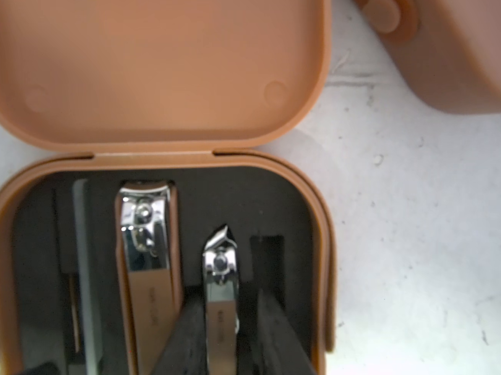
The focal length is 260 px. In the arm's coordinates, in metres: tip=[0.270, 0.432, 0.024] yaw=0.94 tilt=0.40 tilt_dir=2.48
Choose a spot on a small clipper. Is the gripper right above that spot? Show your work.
Small clipper: at (221, 309)
Spot straight below the gripper: (230, 308)
Gap right in the image ≈ -0.003 m
Gap up in the image ≈ 0.004 m
Image right, in the arm's axes = (cos(yaw), sin(yaw)) = (cos(0.94), sin(0.94)) = (0.590, 0.808)
Image up, in the arm's axes = (-sin(yaw), cos(yaw)) = (-0.808, 0.590)
Move = gap right * image right + gap up * image up = -0.003 * (0.590, 0.808) + 0.004 * (-0.808, 0.590) = (-0.005, 0.000) m
Goal = tip + move = (0.270, 0.432) + (-0.005, 0.000) = (0.265, 0.432) m
Length of the move = sqrt((-0.005)^2 + 0.000^2) = 0.005 m
Lined up (within 0.02 m)? 0.005 < 0.02, so yes
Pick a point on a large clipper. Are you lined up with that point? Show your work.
Large clipper: at (149, 266)
Spot straight below the gripper: (230, 308)
Gap right in the image ≈ -0.025 m
Gap up in the image ≈ 0.021 m
Image right, in the arm's axes = (cos(yaw), sin(yaw)) = (cos(0.94), sin(0.94)) = (0.590, 0.808)
Image up, in the arm's axes = (-sin(yaw), cos(yaw)) = (-0.808, 0.590)
Move = gap right * image right + gap up * image up = -0.025 * (0.590, 0.808) + 0.021 * (-0.808, 0.590) = (-0.032, -0.008) m
Goal = tip + move = (0.270, 0.432) + (-0.032, -0.008) = (0.238, 0.424) m
Length of the move = sqrt((-0.032)^2 + (-0.008)^2) = 0.033 m
Lined up (within 0.02 m)? 0.033 >= 0.02, so no
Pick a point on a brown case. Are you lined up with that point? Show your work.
Brown case: at (144, 36)
Spot straight below the gripper: (230, 308)
Gap right in the image ≈ -0.029 m
Gap up in the image ≈ 0.089 m
Image right, in the arm's axes = (cos(yaw), sin(yaw)) = (cos(0.94), sin(0.94)) = (0.590, 0.808)
Image up, in the arm's axes = (-sin(yaw), cos(yaw)) = (-0.808, 0.590)
Move = gap right * image right + gap up * image up = -0.029 * (0.590, 0.808) + 0.089 * (-0.808, 0.590) = (-0.089, 0.029) m
Goal = tip + move = (0.270, 0.432) + (-0.089, 0.029) = (0.181, 0.461) m
Length of the move = sqrt((-0.089)^2 + 0.029^2) = 0.094 m
Lined up (within 0.02 m)? 0.094 >= 0.02, so no
